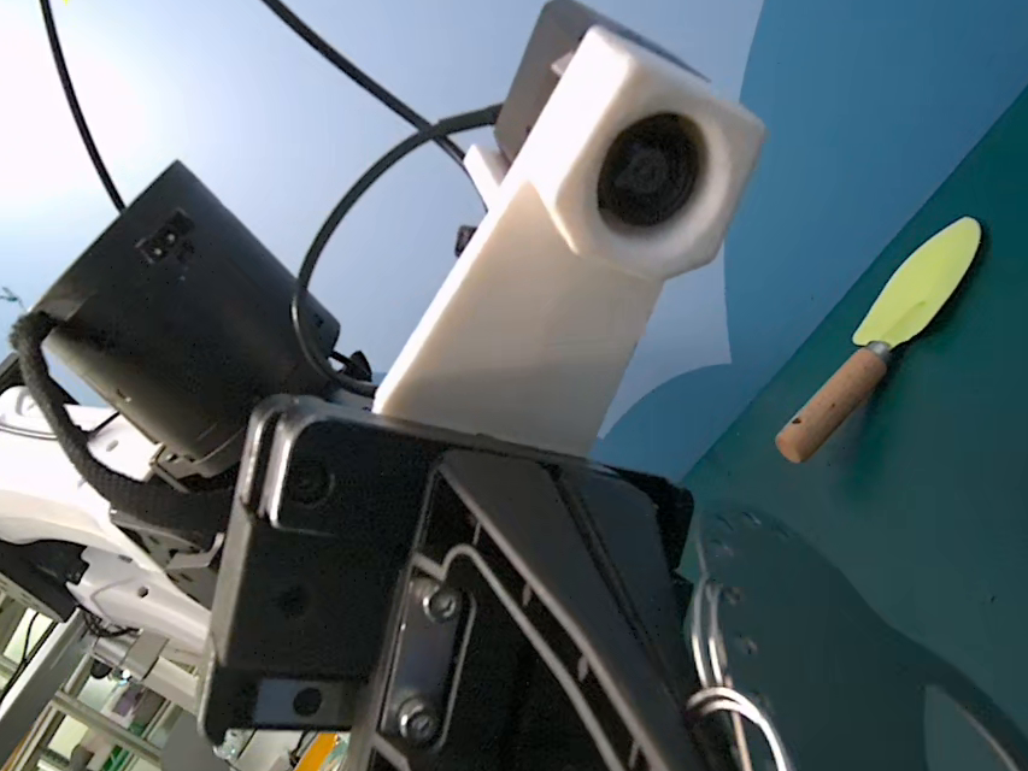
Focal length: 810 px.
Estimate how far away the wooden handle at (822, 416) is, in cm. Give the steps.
Real size ≈ 9.2 cm
Edge pixels: (785, 457), (886, 348)
Apparent size = √((886 − 785)² + (457 − 348)²) = 149 px
Distance = focal length × real size / apparent size = 810 × 9.2 / 149 = 50.0 cm
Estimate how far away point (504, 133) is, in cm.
16.0
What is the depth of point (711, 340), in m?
0.696
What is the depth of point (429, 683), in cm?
14.0
